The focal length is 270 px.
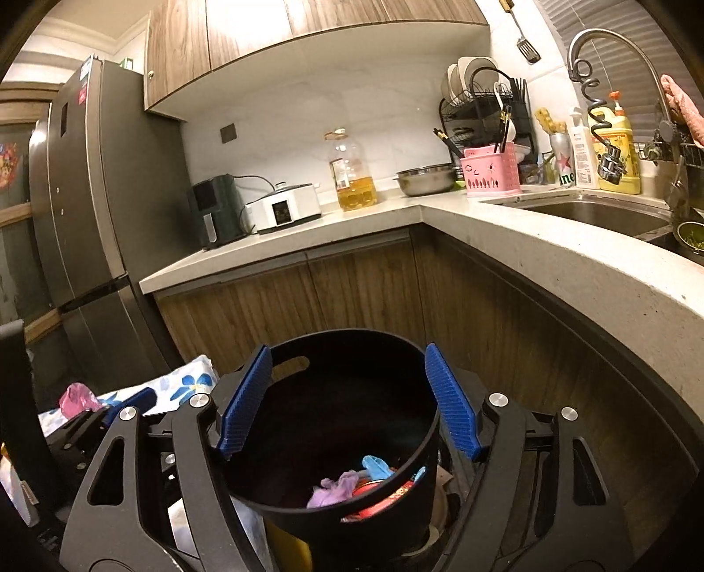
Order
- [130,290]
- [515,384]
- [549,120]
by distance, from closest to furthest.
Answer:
[515,384]
[549,120]
[130,290]

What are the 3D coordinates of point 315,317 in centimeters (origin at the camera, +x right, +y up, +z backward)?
(-9.8, -11.1, -80.0)

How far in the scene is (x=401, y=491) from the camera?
143 millimetres

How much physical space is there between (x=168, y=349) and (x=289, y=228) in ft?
2.162

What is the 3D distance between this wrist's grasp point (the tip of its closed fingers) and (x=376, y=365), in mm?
188

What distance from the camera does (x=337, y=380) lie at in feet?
1.083

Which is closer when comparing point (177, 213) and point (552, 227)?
point (552, 227)

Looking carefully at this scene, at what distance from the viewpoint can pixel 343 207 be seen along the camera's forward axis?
104.2cm

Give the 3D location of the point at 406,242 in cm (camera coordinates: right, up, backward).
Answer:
(16.2, 10.5, -72.9)

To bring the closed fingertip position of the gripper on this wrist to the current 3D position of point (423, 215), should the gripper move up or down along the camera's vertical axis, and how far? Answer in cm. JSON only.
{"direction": "up", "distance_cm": 20.3}

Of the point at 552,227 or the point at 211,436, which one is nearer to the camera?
the point at 211,436

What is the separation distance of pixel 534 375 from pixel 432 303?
498 mm

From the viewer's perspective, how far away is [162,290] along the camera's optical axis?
30.83 inches

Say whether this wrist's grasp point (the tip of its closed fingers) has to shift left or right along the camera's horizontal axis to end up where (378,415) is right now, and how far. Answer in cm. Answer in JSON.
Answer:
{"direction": "right", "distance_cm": 3.8}

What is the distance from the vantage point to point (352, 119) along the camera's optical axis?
3.621ft

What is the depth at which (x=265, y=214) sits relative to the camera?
36.80 inches

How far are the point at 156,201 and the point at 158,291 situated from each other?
0.419m

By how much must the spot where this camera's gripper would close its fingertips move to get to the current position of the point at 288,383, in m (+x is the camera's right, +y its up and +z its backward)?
(-0.078, -0.096, -0.190)

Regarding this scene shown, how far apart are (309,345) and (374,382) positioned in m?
0.092

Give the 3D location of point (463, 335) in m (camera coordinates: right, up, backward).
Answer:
(0.280, -0.133, -0.599)

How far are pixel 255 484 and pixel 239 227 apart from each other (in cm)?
104.8

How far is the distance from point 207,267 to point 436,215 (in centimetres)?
66.0

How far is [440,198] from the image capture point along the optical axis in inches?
28.99

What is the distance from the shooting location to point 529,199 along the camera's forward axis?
52.7 centimetres

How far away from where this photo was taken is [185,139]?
1110mm

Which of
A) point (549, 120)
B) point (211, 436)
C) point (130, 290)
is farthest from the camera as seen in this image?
point (130, 290)

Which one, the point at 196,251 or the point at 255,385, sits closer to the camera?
the point at 255,385
